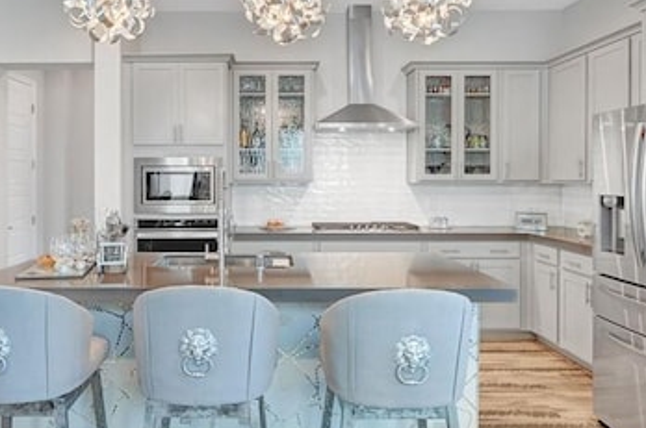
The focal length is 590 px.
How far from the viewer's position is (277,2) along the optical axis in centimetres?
229

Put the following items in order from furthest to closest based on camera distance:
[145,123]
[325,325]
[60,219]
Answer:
[60,219] > [145,123] > [325,325]

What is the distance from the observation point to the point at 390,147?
5.39m

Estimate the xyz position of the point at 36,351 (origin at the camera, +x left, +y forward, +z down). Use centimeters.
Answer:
(94, 184, 45)

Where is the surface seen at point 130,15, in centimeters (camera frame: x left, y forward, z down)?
(79, 228, -81)

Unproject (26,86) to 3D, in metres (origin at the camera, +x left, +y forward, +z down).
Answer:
(2.88, 5.32, -1.24)

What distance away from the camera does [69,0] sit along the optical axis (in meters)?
2.21

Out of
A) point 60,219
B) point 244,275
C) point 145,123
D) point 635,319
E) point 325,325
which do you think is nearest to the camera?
point 325,325

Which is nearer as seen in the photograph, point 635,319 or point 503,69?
point 635,319

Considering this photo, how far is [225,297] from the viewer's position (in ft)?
6.18

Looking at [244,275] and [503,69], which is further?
[503,69]

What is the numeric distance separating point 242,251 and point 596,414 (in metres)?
2.66

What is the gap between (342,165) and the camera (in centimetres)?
535

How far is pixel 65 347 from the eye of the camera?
189 centimetres

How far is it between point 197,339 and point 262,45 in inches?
143

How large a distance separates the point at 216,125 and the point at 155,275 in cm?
247

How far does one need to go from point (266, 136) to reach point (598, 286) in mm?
2727

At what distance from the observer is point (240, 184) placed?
5.10 metres

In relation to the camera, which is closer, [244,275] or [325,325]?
[325,325]

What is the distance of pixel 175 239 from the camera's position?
177 inches

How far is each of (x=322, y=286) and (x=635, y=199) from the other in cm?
173

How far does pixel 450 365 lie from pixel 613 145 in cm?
182

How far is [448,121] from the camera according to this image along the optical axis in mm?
5192
